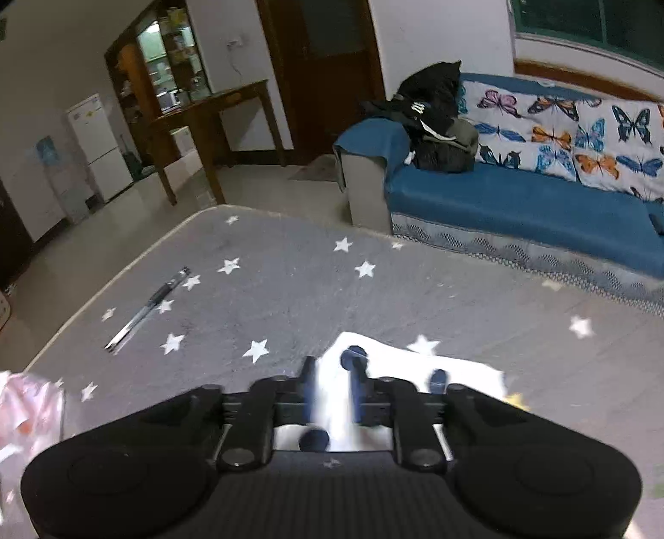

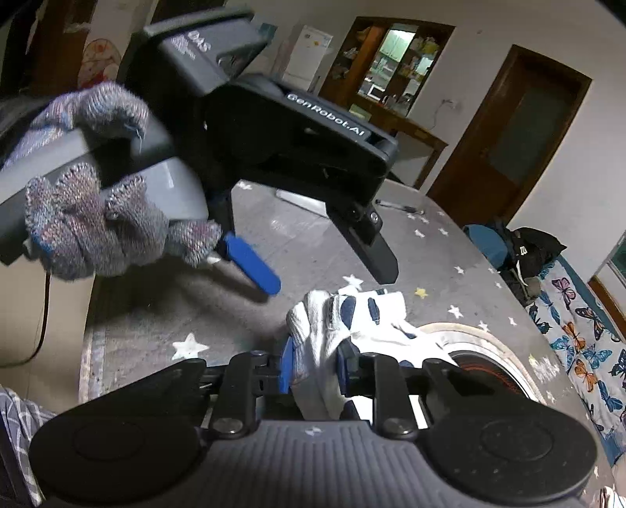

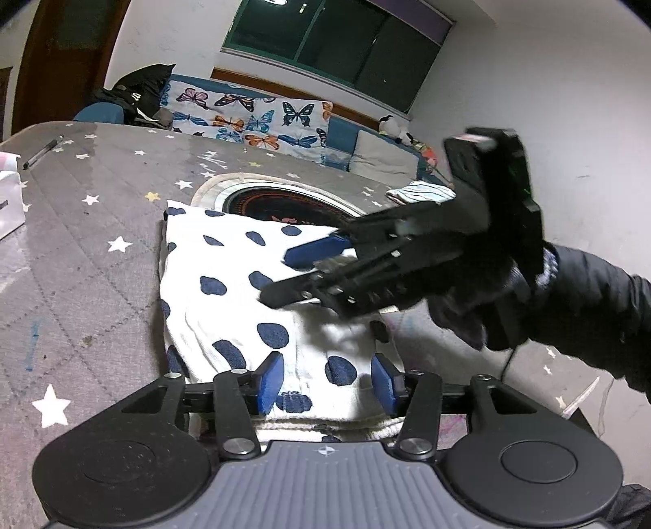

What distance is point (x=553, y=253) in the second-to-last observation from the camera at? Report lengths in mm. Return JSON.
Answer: {"estimate_mm": 1414}
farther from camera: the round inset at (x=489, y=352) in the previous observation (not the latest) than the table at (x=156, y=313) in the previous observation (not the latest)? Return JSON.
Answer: {"estimate": true}
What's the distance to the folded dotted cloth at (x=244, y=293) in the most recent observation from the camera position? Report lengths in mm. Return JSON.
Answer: {"estimate_mm": 198}
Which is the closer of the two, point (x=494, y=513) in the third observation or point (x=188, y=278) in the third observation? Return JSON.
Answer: {"estimate": "point (x=494, y=513) in the third observation"}
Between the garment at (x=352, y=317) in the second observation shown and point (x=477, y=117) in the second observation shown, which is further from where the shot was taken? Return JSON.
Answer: {"estimate": "point (x=477, y=117) in the second observation shown"}
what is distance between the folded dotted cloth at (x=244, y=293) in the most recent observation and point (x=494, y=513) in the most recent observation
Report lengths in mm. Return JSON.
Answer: {"estimate_mm": 187}
